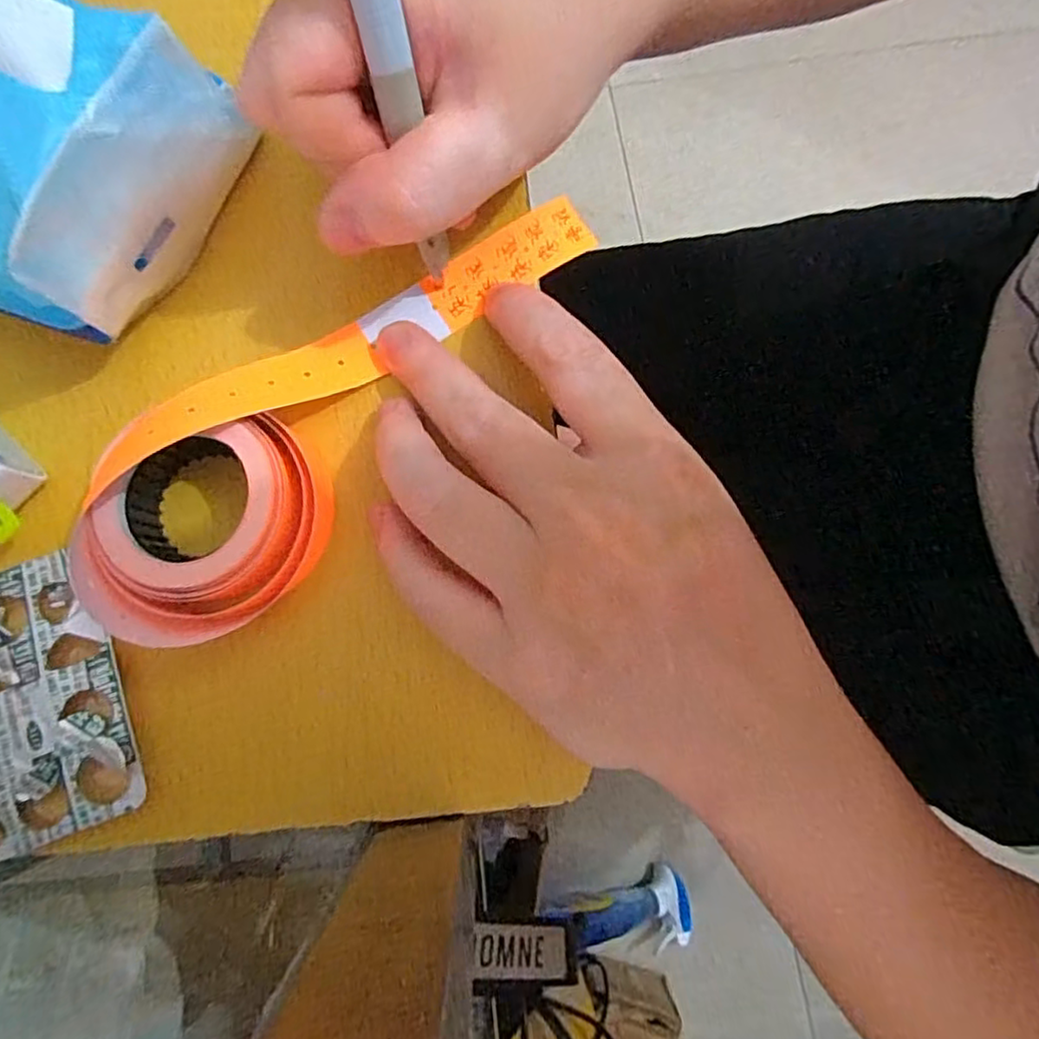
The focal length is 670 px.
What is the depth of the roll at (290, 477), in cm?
20.4
